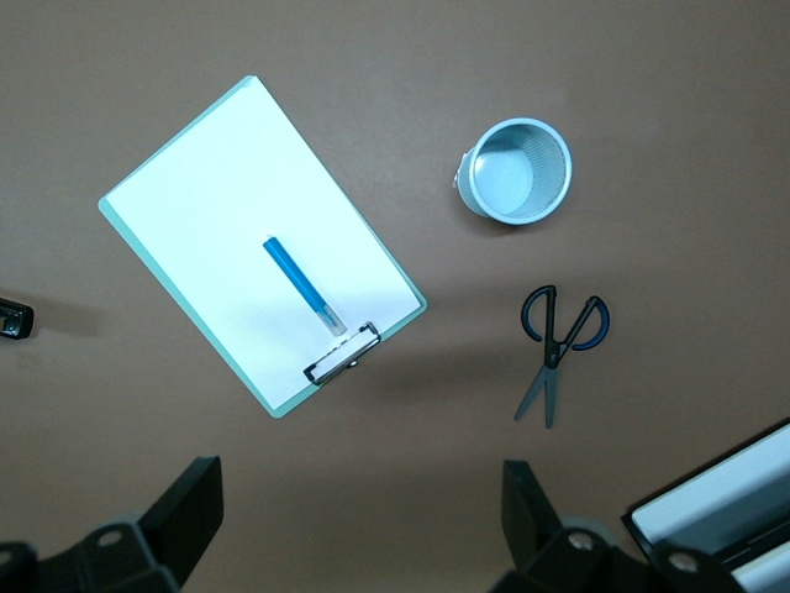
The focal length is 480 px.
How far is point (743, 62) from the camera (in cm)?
48.7
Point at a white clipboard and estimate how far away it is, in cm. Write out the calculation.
Location: (198, 197)
Endpoints: (174, 138), (351, 366)
Apparent span = sqrt((351 - 174)**2 + (366 - 138)**2) = 289 px
True span ~ 30.9 cm
Depth = focal length * true span / apparent span = 480 * 30.9 / 289 = 51.3 cm
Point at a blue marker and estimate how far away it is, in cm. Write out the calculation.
Location: (301, 283)
Endpoints: (268, 239), (341, 334)
Apparent span = sqrt((341 - 268)**2 + (334 - 239)**2) = 120 px
True span ~ 12.9 cm
Depth = focal length * true span / apparent span = 480 * 12.9 / 120 = 51.6 cm
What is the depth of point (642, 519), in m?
0.548
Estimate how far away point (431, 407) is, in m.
0.547
